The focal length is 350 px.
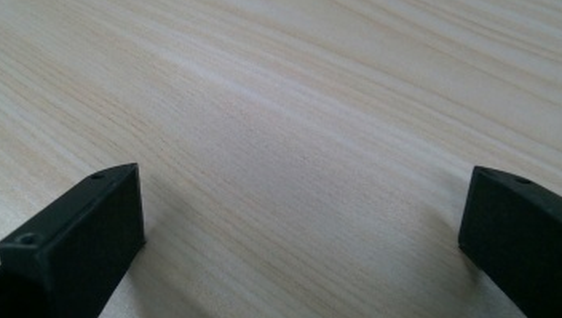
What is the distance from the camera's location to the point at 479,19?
14.2 cm

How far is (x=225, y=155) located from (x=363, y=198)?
0.147 ft

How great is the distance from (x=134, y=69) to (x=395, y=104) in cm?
9.5

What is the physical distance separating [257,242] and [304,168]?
0.027 meters

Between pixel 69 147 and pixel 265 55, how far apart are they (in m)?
0.076

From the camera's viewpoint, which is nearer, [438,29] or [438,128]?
[438,128]

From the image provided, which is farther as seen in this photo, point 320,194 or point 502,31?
point 502,31

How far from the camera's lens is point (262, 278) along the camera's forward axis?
95 millimetres

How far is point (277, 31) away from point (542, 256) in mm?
110

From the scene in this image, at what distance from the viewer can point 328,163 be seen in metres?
0.111

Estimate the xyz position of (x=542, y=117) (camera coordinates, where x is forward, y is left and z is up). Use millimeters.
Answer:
(121, -89, 14)

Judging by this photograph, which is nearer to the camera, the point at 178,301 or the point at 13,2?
the point at 178,301

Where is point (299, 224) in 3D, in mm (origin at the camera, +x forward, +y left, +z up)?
(102, -5, -19)

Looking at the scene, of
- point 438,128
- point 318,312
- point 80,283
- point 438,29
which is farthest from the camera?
point 438,29

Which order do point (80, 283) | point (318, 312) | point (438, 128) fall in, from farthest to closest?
point (438, 128) > point (318, 312) > point (80, 283)

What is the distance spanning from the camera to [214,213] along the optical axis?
0.103 meters

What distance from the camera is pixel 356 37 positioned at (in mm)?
136

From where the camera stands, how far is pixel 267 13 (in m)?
0.140

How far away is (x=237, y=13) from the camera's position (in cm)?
14.0

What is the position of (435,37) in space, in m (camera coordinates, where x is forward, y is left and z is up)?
(0.137, -0.060, 0.048)

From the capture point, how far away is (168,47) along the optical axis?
5.15 inches

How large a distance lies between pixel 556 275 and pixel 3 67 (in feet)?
0.567

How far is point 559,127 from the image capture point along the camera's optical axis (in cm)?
12.0
